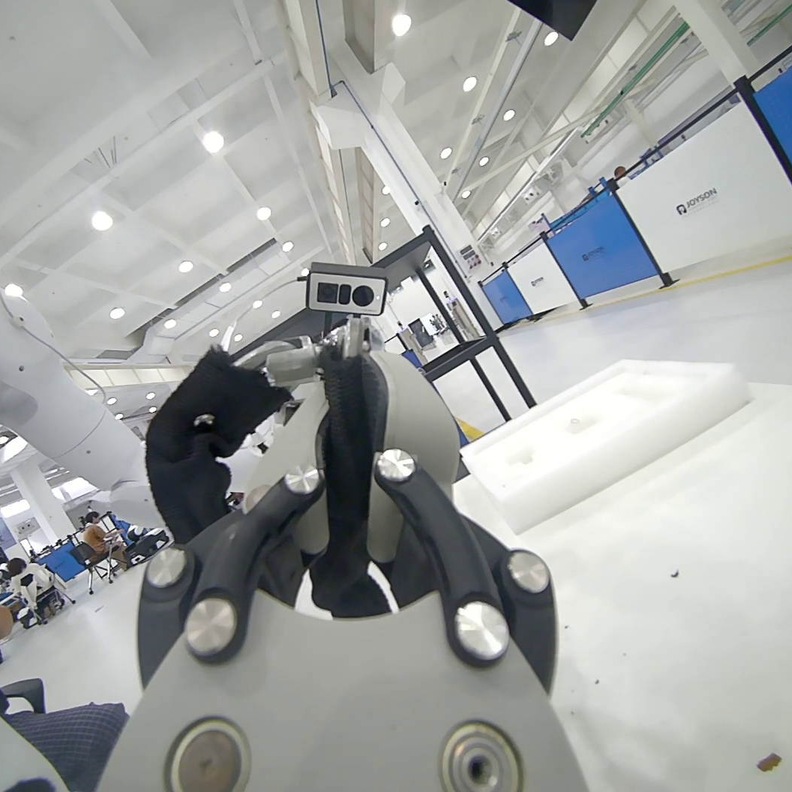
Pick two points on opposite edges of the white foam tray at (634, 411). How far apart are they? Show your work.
Physical size ≈ 29.9 cm
Opposite edges: (488, 493), (718, 363)
Size in pixels = √((718 − 488)² + (493 − 363)²) = 264 px
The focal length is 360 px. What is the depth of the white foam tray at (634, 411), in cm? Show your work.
Depth = focal length × physical size ÷ size in pixels = 360 × 29.9 ÷ 264 = 40.8 cm
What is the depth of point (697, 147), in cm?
224.7
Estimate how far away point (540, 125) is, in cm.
567.7
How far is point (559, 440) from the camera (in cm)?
45.1
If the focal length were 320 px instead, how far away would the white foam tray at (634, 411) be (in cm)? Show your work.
Depth = focal length × physical size ÷ size in pixels = 320 × 29.9 ÷ 264 = 36.2 cm
